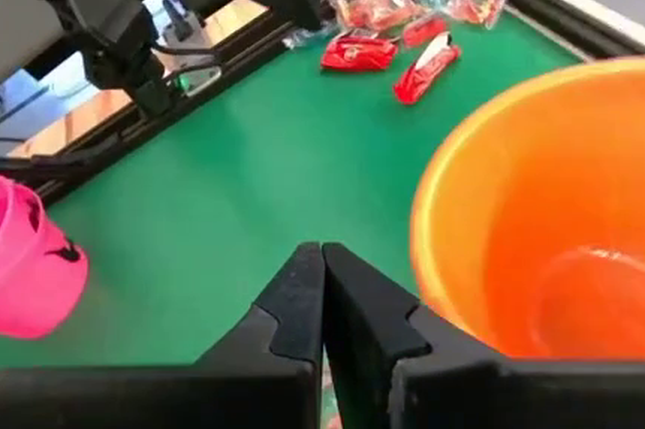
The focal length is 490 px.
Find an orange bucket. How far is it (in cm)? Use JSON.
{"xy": [582, 207], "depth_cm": 27.7}
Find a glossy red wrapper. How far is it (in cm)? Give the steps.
Location: (353, 53)
Edges: (323, 53), (394, 53)
Apparent size = 394 − 323 = 71 px
True size ≈ 7.7 cm
Depth = focal length × true size / apparent size = 490 × 7.7 / 71 = 53.1 cm
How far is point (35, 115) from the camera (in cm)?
267.2
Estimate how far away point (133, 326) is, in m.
0.447
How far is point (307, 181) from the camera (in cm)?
45.3
